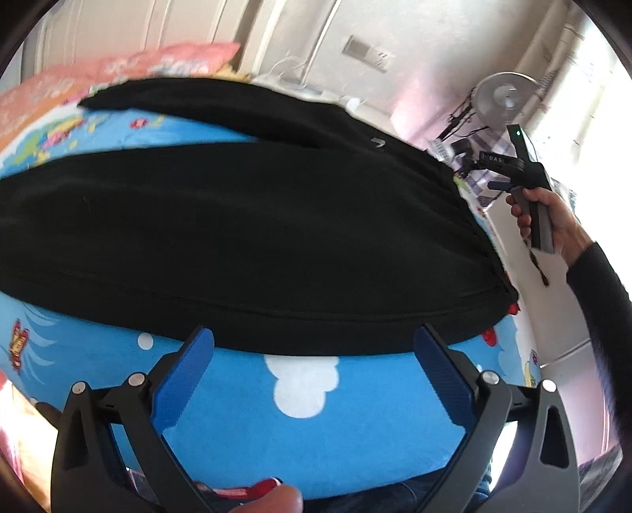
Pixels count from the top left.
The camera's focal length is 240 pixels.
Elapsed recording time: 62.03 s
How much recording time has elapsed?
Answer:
62.03 s
Given 15 inches, is the blue cartoon sheet at column 308, row 410 nearer the camera than that?
Answer:
Yep
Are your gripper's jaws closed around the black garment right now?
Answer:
No, they're open.
i need the depth for the point at column 458, row 97
Answer:
27.3 inches
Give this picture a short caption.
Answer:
Black garment spread on a bed
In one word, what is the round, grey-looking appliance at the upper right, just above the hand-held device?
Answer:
Fan
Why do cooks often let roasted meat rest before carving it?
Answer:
Resting helps the meat hold on to more of its juices when it is cut.
What depth does the camera see the point at column 233, row 189 at?
Answer:
8.6 inches
